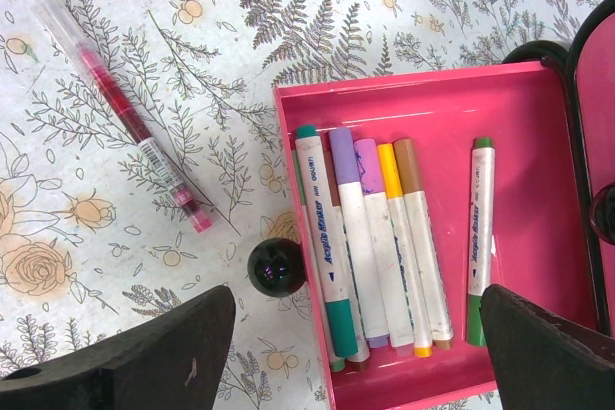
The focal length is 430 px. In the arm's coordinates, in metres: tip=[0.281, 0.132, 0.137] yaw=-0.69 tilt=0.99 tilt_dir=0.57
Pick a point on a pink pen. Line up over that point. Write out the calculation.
Pink pen: at (120, 105)
Going straight down, the gripper lands at: (304, 285)
Offset right in the picture ≈ -0.083 m
Offset up in the picture ≈ 0.096 m
Picture right, in the arm's axes = (cos(yaw), sin(yaw)) = (cos(-0.69), sin(-0.69)) = (0.771, -0.637)
Picture up, in the arm's axes = (-sin(yaw), cos(yaw)) = (0.637, 0.771)
Move = offset right · picture right + offset up · picture up = -0.083 · (0.771, -0.637) + 0.096 · (0.637, 0.771) = (-0.003, 0.127) m
New position = tip + move = (0.281, 0.132) + (-0.003, 0.127) = (0.278, 0.259) m
Length of the move = √((-0.003)² + 0.127²) = 0.127 m
Lined up to begin with (within 0.02 m)? 0.127 ≥ 0.02, so no
